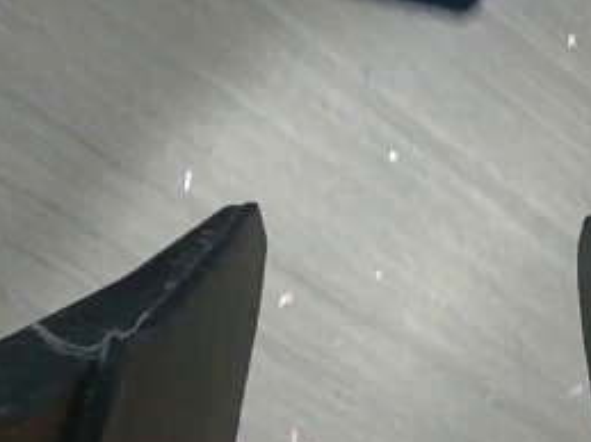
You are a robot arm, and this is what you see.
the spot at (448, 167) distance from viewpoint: 311 mm
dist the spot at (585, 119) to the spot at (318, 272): 110 mm
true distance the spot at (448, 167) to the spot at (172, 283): 213 mm
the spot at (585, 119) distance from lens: 306 mm
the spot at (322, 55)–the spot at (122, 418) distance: 222 mm
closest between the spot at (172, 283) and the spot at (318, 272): the spot at (172, 283)
